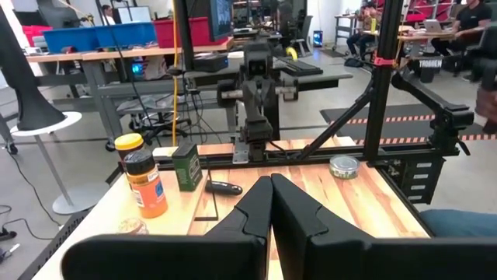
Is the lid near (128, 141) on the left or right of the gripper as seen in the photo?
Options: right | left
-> left
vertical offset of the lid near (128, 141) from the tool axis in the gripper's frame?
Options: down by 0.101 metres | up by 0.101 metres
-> down by 0.101 metres
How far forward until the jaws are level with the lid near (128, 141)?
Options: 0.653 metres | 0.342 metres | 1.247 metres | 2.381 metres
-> 0.342 metres
